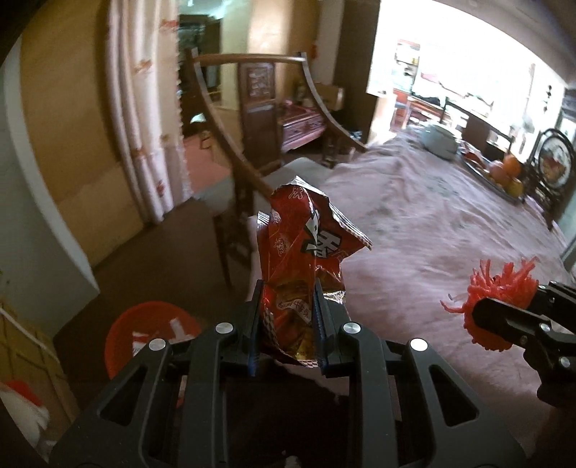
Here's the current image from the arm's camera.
<question>How far from the spot at pixel (x=442, y=104) is the spot at pixel (x=346, y=68)?
[a] 50.5 inches [b] 157.8 inches [c] 89.3 inches</question>
<answer>c</answer>
<question>How far from the spot at pixel (x=156, y=232) is the spot at pixel (x=205, y=280)?
[a] 22.7 inches [b] 84.6 inches [c] 35.2 inches [d] 54.6 inches</question>
<answer>a</answer>
<question>How far from the spot at pixel (x=233, y=289) is the spot at pixel (x=403, y=131)?
[a] 10.7 inches [b] 20.6 inches [c] 39.5 inches [d] 75.7 inches</question>
<answer>c</answer>
<question>Work out how far the spot at pixel (x=442, y=104) is from the camera's viewpoint.
[a] 107.4 inches [b] 43.2 inches [c] 68.1 inches</question>
<answer>a</answer>
<question>What's the camera depth reading for the spot at pixel (x=156, y=232)?
[a] 32.8 inches [b] 51.6 inches</question>
<answer>b</answer>
<question>I'd like the distance from the camera to the spot at pixel (x=205, y=280).
[a] 63.0 inches [b] 42.5 inches</question>
<answer>b</answer>
<question>Estimate depth: the spot at pixel (x=403, y=131).
[a] 45.5 inches [b] 6.8 inches [c] 24.2 inches [d] 12.8 inches</question>
<answer>c</answer>
<question>which one is more distant the spot at pixel (x=233, y=289) or the spot at pixel (x=190, y=346)
[a] the spot at pixel (x=190, y=346) [b] the spot at pixel (x=233, y=289)</question>
<answer>b</answer>
